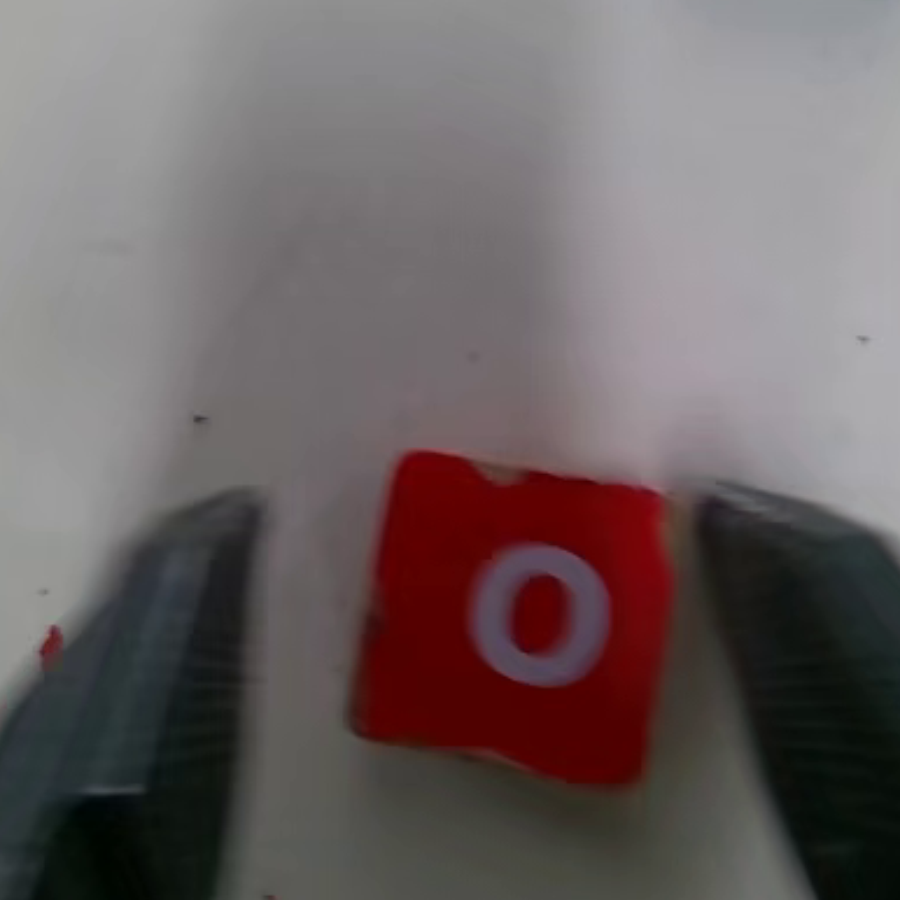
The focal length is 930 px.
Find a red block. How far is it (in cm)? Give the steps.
Location: (518, 621)
Edge pixels: (372, 595), (664, 645)
Size in pixels = √((664 − 372)² + (645 − 595)²) = 296 px
Actual size ≈ 3.1 cm
Distance from the camera = focal length × actual size / size in pixels = 930 × 3.1 / 296 = 9.7 cm
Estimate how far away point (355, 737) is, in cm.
10.6
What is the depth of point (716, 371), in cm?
11.1
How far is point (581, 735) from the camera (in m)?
0.094
